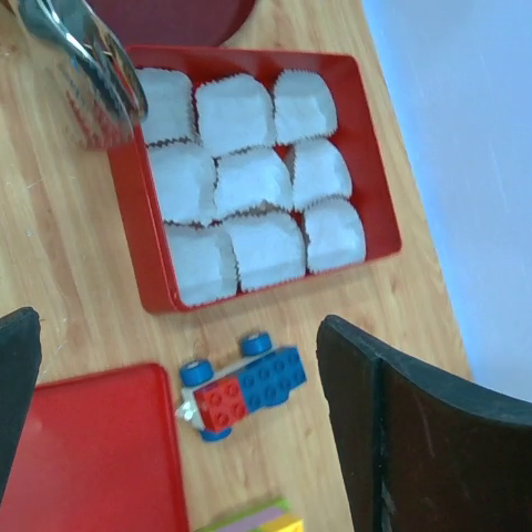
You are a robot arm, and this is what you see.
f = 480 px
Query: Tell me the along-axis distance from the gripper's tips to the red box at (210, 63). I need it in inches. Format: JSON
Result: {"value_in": 12.2}
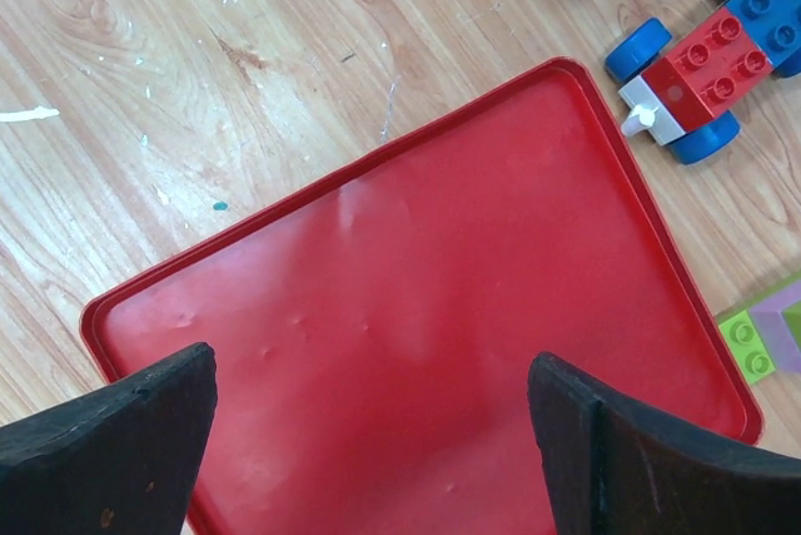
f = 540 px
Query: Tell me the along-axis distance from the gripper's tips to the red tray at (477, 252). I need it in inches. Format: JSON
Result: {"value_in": 3.5}
